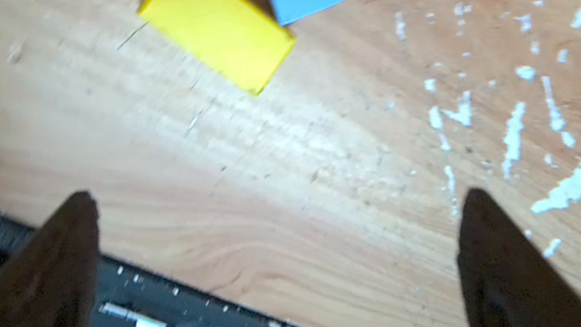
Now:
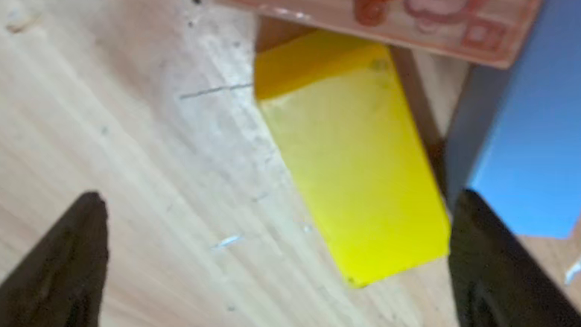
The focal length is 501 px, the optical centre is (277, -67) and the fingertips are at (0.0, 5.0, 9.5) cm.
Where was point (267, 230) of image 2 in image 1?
[211, 103]
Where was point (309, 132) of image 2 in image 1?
[175, 17]
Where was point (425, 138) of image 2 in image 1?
out of view
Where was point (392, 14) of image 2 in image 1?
out of view
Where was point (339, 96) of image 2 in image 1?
out of view
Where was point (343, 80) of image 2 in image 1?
out of view
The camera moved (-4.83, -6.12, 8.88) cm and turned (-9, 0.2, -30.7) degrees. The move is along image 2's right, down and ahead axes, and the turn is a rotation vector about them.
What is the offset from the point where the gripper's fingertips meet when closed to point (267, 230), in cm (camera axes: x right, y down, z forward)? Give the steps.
In image 1: (211, 103)
Lens distortion: small
Without the rotation = (211, 103) rotated by (9, -0.2, 30.7) degrees = (157, -33)
Parallax in y = -33 − 230 = -263 px
Pixels from centre = -33 − (-67) = 34 px
Depth = (focal length × move down − pixels from centre × move ahead) / parallax = (501 × (-6.12) − 34 × 8.88) / (-263) = (-3066.12 − 301.92) / (-263) = -3368.04 / (-263) = 12.8 cm
Right of the camera ≈ -0.3 cm
Down from the camera ≈ 7.1 cm
From the fingertips = (right, down, depth) − fingertips = (-0.3, 7.1, 12.8) − (0.0, 5.0, 9.5) = (-0.3, 2.1, 3.3) cm
Between the fingers? no
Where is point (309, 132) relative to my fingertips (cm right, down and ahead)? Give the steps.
In image 1: (175, 17)
Lens distortion: small
Without the rotation = (175, 17) rotated by (9, -0.2, 30.7) degrees = (166, -123)
Parallax in y = -123 − 132 = -255 px
Pixels from centre = -123 − (-67) = -56 px
Depth = (focal length × move down − pixels from centre × move ahead) / parallax = (501 × (-6.12) − (-56) × 8.88) / (-255) = (-3066.12 − (-497.28)) / (-255) = -2568.84 / (-255) = 10.1 cm
Right of the camera ≈ 0.6 cm
Down from the camera ≈ 3.8 cm
From the fingertips = (right, down, depth) − fingertips = (0.6, 3.8, 10.1) − (0.0, 5.0, 9.5) = (0.6, -1.2, 0.6) cm
Between the fingers? maybe
